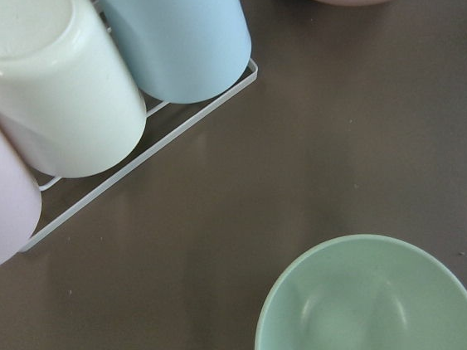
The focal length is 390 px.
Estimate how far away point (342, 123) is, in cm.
30.7
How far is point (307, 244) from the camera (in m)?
0.288
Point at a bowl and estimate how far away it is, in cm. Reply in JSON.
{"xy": [358, 292], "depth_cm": 27.7}
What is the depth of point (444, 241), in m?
0.289
